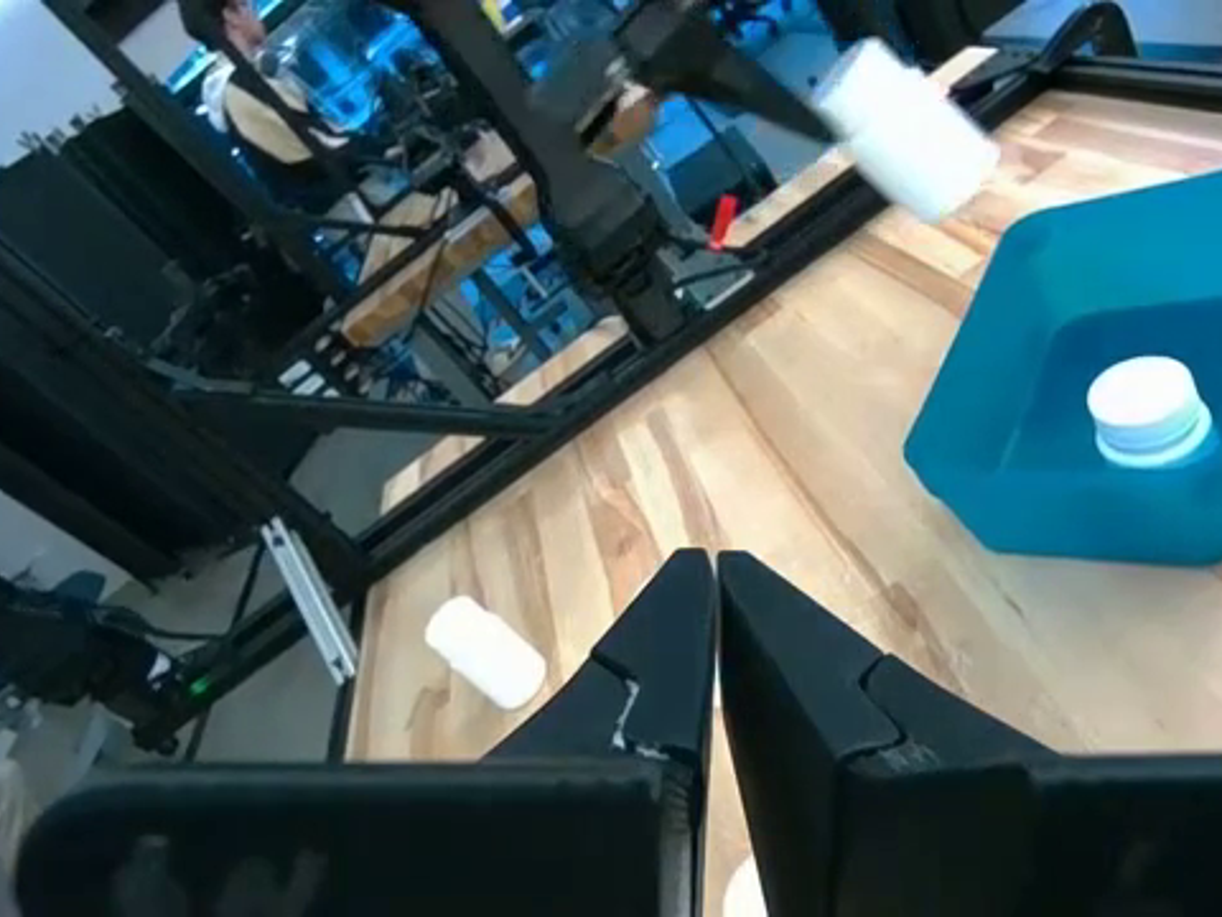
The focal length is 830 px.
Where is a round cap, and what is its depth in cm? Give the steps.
Location: (1149, 411)
Edge pixels: (1135, 360), (1163, 464)
Size in pixels = √((1163 − 1135)² + (464 − 360)²) = 108 px
Physical size ≈ 4.1 cm
Distance = focal length × physical size / size in pixels = 830 × 4.1 / 108 = 31.5 cm
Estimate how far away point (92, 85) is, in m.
3.505
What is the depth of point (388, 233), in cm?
181.4
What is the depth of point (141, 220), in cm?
342.6
